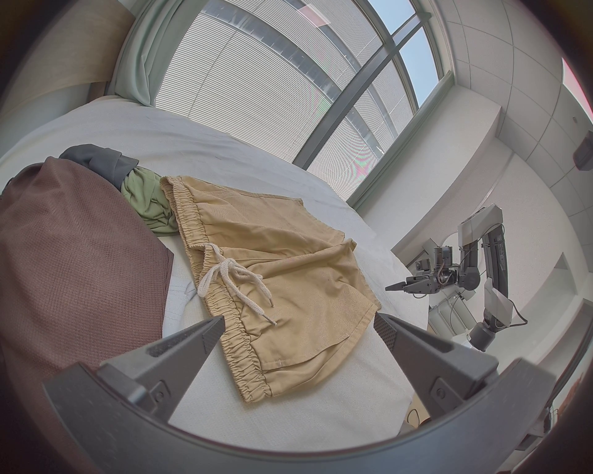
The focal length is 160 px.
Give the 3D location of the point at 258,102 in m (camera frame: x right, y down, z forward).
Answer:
(-0.274, -0.983, 0.928)

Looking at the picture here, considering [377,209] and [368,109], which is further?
[377,209]

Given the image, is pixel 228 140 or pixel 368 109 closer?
pixel 228 140

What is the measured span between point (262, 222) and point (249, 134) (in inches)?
43.70

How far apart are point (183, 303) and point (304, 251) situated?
24.6 centimetres

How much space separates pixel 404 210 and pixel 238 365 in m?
2.17

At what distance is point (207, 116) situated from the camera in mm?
832

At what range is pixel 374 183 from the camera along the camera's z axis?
190.9cm

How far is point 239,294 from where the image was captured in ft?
0.57

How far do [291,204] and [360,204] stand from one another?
1817 millimetres

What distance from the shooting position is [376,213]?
6.422 feet

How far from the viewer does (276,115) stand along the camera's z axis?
107.0 cm

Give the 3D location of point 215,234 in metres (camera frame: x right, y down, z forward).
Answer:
(-0.114, -0.005, 0.212)

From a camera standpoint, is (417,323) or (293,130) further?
(293,130)

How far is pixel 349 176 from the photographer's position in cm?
183.7

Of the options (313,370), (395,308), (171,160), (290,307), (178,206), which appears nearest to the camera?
(313,370)

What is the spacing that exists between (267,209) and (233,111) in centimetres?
102.0

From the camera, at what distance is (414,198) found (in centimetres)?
163.9

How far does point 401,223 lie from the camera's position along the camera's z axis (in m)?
1.75

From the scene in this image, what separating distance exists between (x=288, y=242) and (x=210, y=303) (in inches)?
7.21

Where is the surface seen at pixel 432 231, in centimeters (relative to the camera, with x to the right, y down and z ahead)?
(204.0, -9.3, 193.7)

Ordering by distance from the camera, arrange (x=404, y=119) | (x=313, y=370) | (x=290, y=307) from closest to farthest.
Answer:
(x=313, y=370) → (x=290, y=307) → (x=404, y=119)

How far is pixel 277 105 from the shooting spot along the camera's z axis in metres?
1.01
